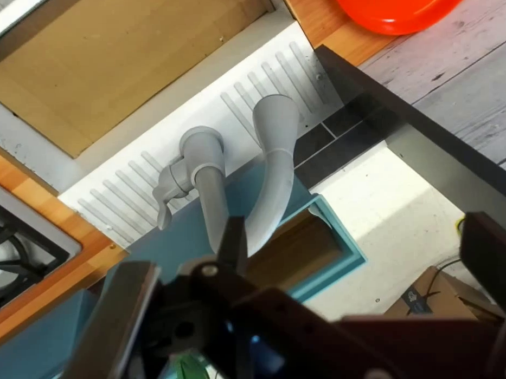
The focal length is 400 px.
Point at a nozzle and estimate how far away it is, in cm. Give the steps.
Pixel: (279, 170)
Opposite edges: (266, 241), (278, 95)
Size in pixels = √((278 − 266)² + (241 − 95)²) = 146 px
True size ≈ 10.7 cm
Depth = focal length × true size / size in pixels = 400 × 10.7 / 146 = 29.3 cm
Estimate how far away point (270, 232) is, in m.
0.265
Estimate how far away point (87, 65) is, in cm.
46.5
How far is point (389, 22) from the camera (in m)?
0.418
